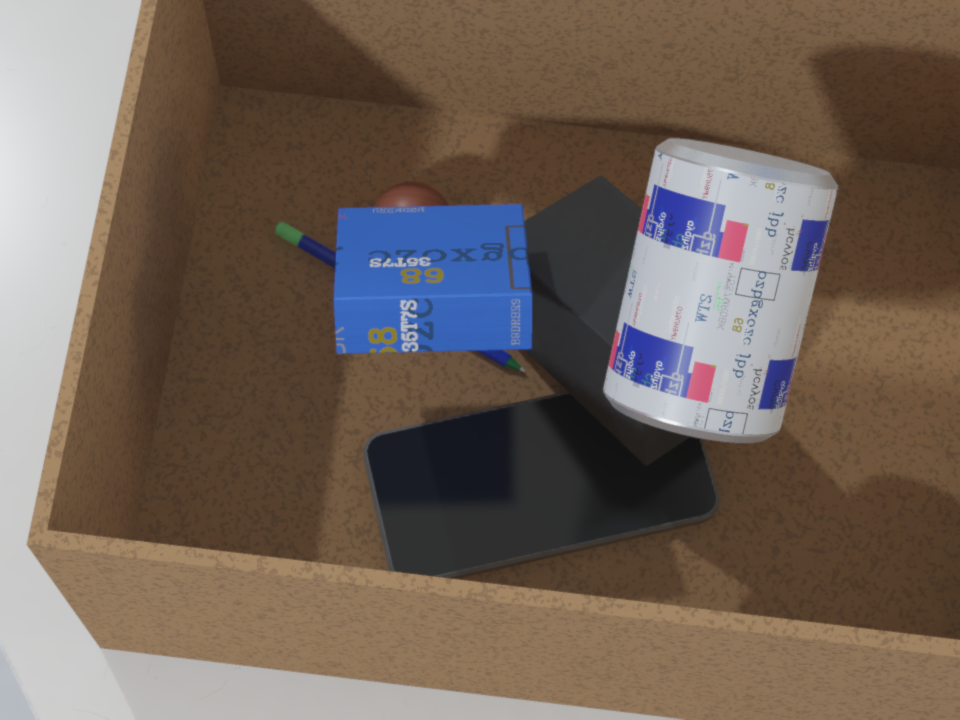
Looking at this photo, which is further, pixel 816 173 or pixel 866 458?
pixel 866 458

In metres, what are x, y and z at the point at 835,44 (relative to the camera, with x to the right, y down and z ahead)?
(0.162, -0.144, 0.900)

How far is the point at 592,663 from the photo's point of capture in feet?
2.668

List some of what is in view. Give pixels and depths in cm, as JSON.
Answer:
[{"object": "box", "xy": [432, 279], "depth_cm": 82.3}, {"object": "phone", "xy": [524, 488], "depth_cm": 92.1}]

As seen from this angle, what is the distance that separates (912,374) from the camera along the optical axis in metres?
0.954

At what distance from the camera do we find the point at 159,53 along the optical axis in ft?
2.781

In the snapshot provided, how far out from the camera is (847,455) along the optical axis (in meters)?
0.938

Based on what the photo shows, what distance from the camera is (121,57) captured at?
1.014 m

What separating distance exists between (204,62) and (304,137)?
0.225ft

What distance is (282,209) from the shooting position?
98.1cm

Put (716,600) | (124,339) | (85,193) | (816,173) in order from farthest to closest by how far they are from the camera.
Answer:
(85,193) > (716,600) > (124,339) > (816,173)

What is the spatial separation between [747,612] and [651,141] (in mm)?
246

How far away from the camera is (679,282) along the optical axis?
0.770 m

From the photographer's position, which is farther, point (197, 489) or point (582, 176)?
point (582, 176)

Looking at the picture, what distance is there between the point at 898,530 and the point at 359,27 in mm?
347

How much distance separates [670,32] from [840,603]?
27.4cm

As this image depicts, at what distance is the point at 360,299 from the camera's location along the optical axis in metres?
0.812

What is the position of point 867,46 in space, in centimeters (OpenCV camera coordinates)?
(17.6, -14.3, 89.8)
